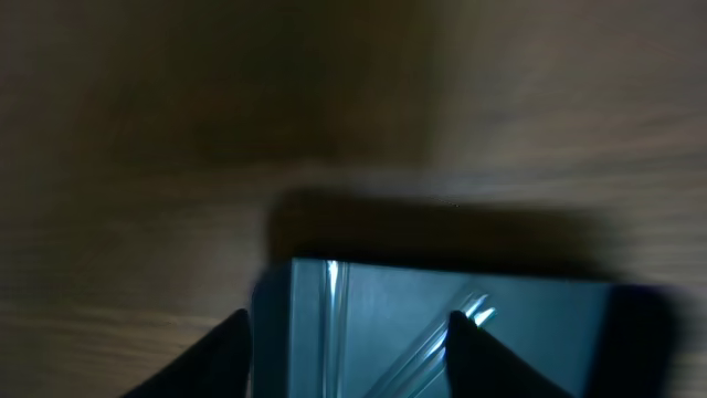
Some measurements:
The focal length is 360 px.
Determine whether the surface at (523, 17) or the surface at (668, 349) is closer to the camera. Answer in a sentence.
The nearer one is the surface at (523, 17).
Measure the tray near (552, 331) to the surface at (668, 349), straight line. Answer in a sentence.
It's about 2.7 in.
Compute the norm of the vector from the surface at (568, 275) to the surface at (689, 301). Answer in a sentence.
The distance is about 2.8 in.
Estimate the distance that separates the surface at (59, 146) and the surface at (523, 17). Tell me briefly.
About 10.1 in, straight-line.
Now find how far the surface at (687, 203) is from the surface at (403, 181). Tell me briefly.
~6.1 in
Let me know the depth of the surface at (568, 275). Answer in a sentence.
I'd say 7.9 in.
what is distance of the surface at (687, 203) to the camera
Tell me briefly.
Looks like 7.6 in.
